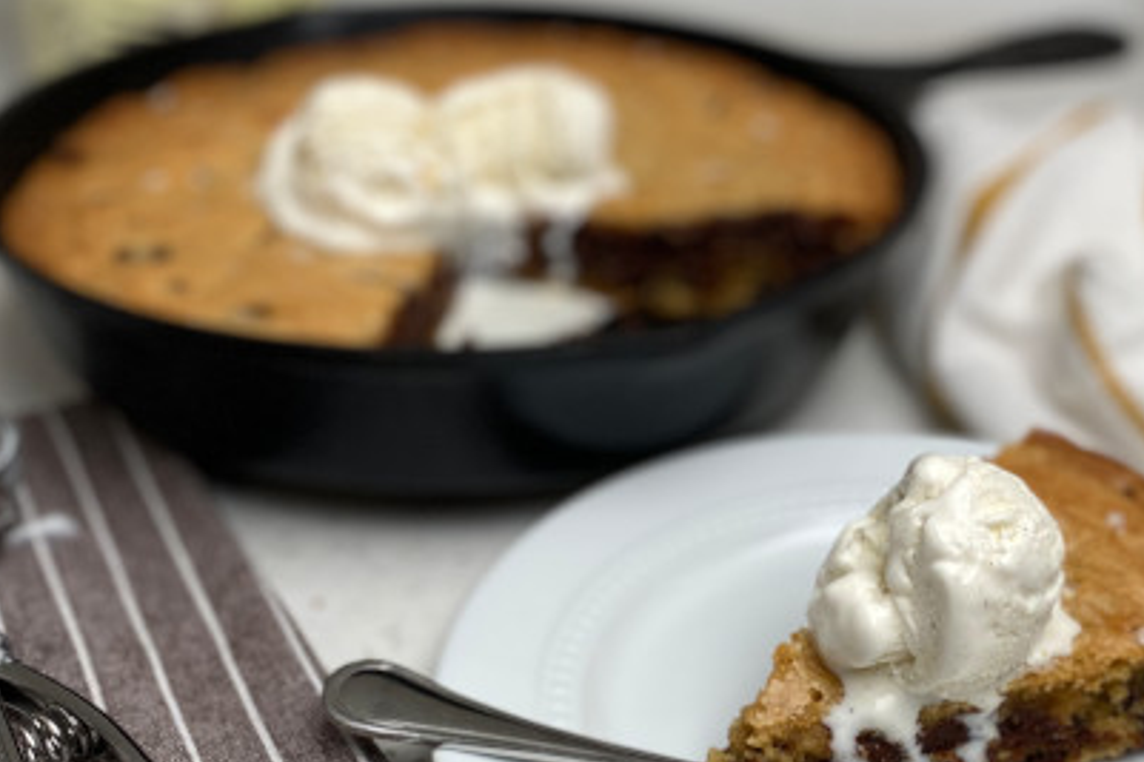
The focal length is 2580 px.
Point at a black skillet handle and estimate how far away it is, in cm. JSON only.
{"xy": [977, 61], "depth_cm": 75.6}
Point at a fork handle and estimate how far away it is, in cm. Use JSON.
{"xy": [549, 746], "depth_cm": 52.3}
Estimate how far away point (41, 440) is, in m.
0.650
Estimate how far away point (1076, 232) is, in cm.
71.3
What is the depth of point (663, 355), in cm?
60.3
